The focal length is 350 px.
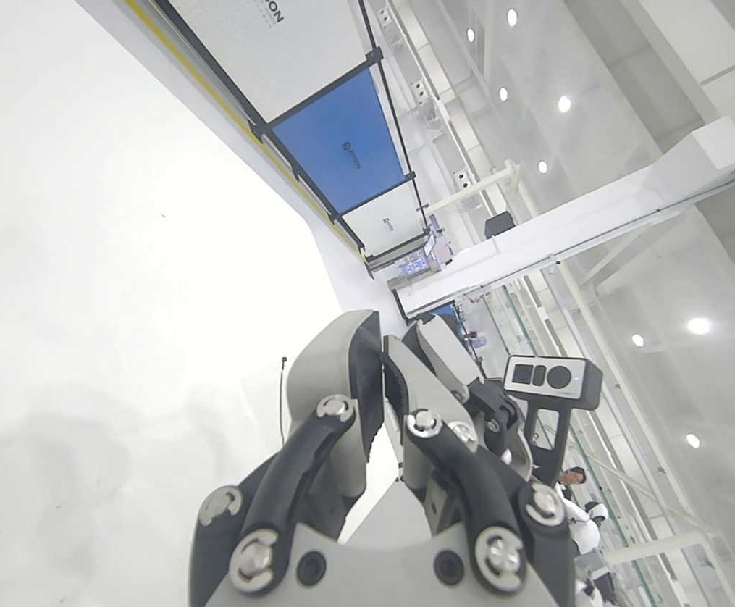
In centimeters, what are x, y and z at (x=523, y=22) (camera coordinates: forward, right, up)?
(363.0, 164.6, 295.4)

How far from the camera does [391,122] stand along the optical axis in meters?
2.265

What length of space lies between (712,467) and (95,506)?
16.280ft

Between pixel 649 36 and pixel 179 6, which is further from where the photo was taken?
pixel 649 36

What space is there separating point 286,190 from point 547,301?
4253mm

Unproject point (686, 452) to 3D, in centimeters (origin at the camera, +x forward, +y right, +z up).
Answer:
(332.4, 358.8, -165.7)

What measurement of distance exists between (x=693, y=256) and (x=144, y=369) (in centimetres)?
386.3

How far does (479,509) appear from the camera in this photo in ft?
0.204

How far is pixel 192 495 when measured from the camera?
209 millimetres

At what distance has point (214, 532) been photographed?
66mm

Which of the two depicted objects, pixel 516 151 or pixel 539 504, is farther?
pixel 516 151

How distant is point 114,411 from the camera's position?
0.633 feet

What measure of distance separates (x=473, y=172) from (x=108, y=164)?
206.30 inches

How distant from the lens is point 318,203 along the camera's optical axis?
280.6cm

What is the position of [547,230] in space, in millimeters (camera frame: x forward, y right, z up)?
(3204, 1766, 705)

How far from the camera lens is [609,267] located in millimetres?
3753

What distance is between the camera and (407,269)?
4198 millimetres

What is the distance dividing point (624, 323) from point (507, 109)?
305.5cm

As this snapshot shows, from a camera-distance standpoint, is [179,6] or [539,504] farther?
[179,6]

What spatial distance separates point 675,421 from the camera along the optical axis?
337.3 centimetres

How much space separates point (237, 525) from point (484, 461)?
0.191 feet

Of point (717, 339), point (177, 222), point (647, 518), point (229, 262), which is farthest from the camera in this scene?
point (647, 518)

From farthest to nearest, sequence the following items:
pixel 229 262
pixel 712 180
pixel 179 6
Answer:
1. pixel 712 180
2. pixel 179 6
3. pixel 229 262
